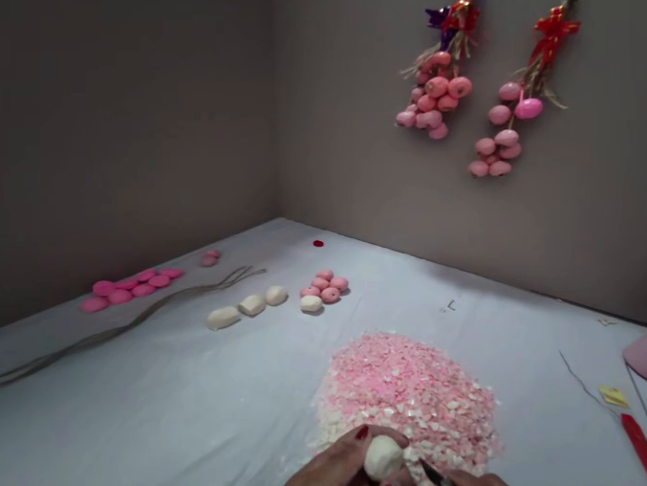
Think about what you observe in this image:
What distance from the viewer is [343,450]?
21.2 centimetres

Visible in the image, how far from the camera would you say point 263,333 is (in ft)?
1.301

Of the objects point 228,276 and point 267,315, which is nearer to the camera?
point 267,315

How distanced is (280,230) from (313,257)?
0.143 m

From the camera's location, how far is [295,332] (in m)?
0.399

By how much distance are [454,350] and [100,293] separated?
19.17 inches

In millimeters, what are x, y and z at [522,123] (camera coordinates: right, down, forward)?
(281, -225, 380)

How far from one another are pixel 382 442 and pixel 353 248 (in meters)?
0.431

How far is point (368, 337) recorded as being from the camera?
0.380 m

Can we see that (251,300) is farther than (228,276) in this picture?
No

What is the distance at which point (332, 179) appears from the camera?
629 mm

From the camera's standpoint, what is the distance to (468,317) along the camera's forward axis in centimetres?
42.9

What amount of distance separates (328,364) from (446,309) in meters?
0.215

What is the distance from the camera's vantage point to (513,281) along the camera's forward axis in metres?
0.507

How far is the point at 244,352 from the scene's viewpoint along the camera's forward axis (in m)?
0.369

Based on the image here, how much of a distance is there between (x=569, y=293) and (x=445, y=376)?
0.335 m

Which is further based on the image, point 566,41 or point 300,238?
point 300,238

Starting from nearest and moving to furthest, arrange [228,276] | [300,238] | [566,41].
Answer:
[566,41], [228,276], [300,238]

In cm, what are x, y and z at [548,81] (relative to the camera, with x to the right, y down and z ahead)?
(26.1, -25.0, 30.6)

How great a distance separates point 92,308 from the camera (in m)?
0.434

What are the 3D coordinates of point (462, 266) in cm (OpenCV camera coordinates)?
(27.2, 6.0, 54.5)

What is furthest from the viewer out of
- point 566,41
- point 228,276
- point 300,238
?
point 300,238

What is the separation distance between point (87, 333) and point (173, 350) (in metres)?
0.102
